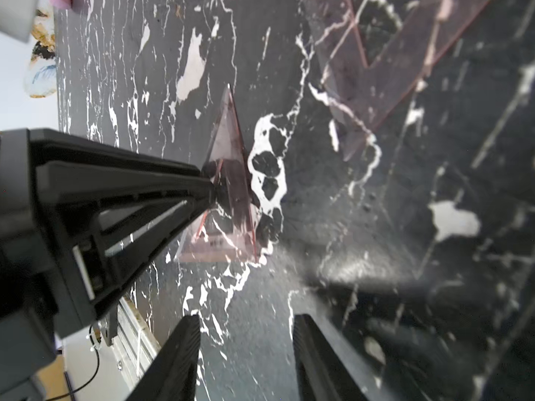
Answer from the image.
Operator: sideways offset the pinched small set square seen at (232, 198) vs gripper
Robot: 9 millimeters to the left.
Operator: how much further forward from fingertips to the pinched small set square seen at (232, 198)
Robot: 58 millimeters.
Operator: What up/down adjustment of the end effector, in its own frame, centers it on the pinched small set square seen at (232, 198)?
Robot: 20 millimeters up.
